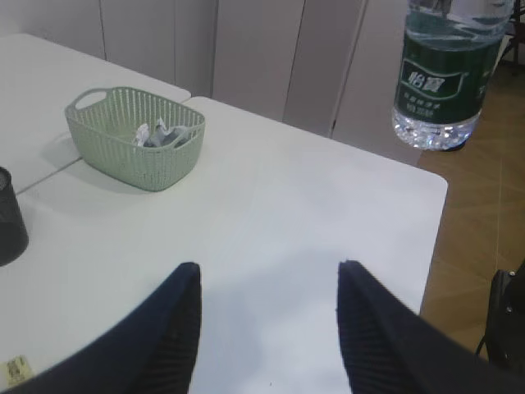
Question: Would lining up on the yellow eraser near column 17, row 371 mean heading right? Reply YES or NO.
Answer: NO

Question: According to the camera on the gripper, do we move up or down to point at the yellow eraser near column 17, row 371?
Answer: down

Question: From the tips of the fingers, how far forward along the approach axis is the yellow eraser near column 17, row 371, in millimetres?
Answer: 205 millimetres

